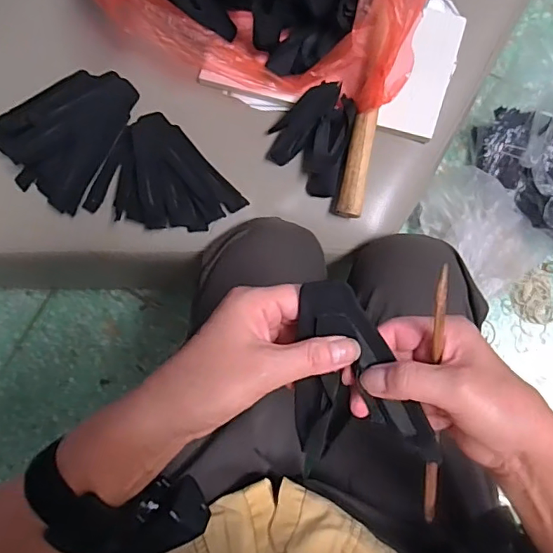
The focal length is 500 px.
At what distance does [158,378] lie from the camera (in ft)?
0.948

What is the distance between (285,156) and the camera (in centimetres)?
56.3

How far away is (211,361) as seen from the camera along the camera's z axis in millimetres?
282

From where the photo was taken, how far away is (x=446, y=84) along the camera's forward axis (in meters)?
0.554

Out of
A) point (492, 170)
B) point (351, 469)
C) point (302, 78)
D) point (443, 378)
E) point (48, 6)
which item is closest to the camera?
point (443, 378)

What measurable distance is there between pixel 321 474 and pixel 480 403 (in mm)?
295

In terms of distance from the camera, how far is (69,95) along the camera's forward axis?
0.569m

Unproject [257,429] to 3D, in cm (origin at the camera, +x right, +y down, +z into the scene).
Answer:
(-1.4, 13.1, 45.4)

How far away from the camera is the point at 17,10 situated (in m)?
0.626

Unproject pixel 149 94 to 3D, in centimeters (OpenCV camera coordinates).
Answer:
(-15.1, -22.3, 60.0)

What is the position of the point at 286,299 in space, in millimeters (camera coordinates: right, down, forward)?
(8, 12, 305)

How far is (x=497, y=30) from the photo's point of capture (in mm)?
582

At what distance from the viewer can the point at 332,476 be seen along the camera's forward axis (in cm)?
51.8

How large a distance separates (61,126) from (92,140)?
0.034 m

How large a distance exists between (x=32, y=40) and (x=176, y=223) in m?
0.306

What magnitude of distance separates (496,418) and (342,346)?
3.63 inches

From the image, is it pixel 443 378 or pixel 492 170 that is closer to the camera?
pixel 443 378

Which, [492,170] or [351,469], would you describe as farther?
[492,170]

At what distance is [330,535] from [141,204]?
0.378 meters

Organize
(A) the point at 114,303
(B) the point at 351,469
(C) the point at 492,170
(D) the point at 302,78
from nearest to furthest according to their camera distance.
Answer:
(B) the point at 351,469, (D) the point at 302,78, (C) the point at 492,170, (A) the point at 114,303

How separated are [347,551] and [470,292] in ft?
0.950

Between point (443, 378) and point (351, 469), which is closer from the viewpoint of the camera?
point (443, 378)

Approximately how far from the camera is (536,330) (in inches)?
33.95
